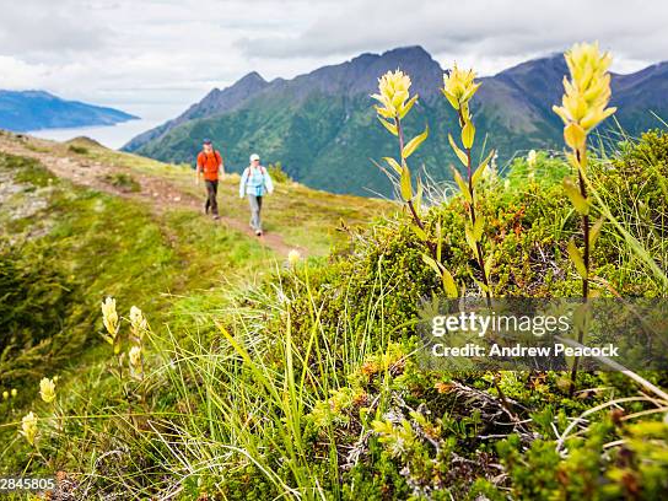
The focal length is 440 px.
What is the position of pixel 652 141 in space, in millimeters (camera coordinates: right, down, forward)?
(2966, -1011, 4007)

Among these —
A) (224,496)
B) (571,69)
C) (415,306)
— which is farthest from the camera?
(415,306)

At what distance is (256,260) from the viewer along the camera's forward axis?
12.0 m

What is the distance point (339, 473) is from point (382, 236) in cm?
235

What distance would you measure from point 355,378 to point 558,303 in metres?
1.28

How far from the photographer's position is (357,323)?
3686 millimetres

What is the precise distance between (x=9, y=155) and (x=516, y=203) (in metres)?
32.5

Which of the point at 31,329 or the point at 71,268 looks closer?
the point at 31,329

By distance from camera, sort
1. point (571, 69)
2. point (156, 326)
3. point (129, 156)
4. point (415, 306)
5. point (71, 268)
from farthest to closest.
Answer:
point (129, 156) > point (71, 268) > point (156, 326) > point (415, 306) > point (571, 69)

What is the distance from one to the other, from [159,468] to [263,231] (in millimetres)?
13329

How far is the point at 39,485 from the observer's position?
13.4 ft

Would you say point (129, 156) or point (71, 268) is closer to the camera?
point (71, 268)

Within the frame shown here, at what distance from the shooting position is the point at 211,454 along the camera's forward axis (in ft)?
11.0

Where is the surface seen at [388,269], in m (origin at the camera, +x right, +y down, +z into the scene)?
(0.48, 0.17, 3.84)

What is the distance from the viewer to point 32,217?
20.1 m

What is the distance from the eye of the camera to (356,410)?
265 centimetres

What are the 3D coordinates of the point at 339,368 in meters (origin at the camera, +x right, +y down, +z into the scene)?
(0.05, 0.95, 3.56)

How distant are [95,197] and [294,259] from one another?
20.3 m

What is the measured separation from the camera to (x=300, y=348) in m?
3.80

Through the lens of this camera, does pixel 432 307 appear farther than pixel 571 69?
Yes

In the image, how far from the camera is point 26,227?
19.3 metres

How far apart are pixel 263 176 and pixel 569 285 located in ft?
45.0

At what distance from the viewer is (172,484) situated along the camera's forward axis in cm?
310
